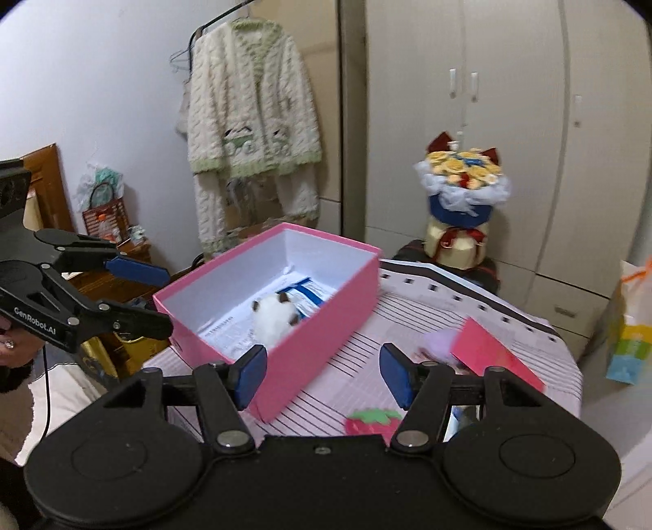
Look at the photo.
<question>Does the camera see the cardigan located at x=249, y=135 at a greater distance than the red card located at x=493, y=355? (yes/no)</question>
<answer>Yes</answer>
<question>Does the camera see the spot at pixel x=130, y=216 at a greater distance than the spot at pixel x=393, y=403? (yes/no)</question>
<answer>Yes</answer>
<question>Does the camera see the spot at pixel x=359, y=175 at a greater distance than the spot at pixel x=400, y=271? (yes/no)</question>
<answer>Yes</answer>
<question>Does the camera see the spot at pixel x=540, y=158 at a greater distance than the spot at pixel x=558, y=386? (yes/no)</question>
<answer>Yes</answer>
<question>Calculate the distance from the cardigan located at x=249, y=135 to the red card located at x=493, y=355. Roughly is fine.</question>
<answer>104cm</answer>
